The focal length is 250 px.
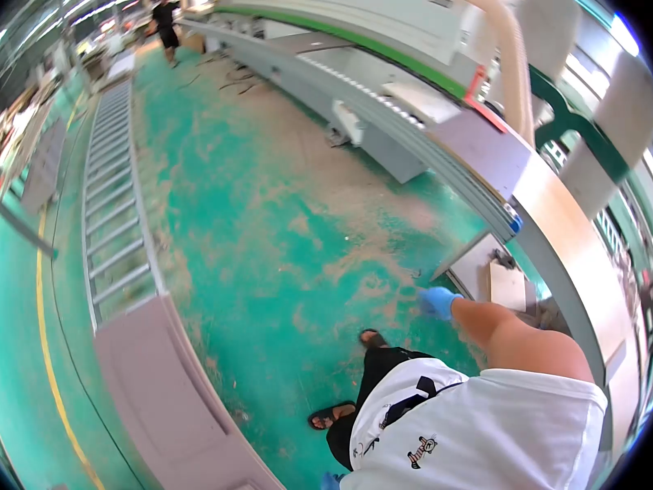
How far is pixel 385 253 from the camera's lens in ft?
5.261

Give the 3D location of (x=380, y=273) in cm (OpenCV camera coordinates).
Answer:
(34.0, 18.0, 155.1)

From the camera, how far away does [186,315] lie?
130.4 cm

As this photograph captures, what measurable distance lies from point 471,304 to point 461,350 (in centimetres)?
113.6

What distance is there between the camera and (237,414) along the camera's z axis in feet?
3.606

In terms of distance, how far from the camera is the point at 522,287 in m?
1.229

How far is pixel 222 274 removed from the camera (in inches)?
57.15

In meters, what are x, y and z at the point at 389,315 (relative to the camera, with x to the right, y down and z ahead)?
(0.383, 0.425, 1.448)

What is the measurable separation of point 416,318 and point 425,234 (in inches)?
24.42

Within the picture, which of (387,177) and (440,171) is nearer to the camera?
(440,171)

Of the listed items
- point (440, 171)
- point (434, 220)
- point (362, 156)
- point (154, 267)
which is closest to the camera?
point (440, 171)

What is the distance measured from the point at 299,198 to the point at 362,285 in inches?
30.18

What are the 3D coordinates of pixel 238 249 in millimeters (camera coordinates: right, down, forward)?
(-563, 29, 1530)

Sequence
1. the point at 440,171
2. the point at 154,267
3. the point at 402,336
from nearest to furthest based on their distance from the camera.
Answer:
1. the point at 440,171
2. the point at 154,267
3. the point at 402,336

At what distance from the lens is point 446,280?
5.083 feet

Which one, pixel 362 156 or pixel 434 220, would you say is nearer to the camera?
pixel 434 220

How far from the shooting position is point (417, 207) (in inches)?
71.14

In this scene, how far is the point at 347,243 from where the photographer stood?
1625 millimetres

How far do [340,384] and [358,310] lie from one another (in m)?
0.444

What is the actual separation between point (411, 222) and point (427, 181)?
0.385m

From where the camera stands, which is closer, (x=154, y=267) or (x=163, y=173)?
(x=154, y=267)

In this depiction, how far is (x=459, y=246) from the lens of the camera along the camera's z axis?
1.679 metres

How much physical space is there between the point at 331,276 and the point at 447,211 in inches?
41.81
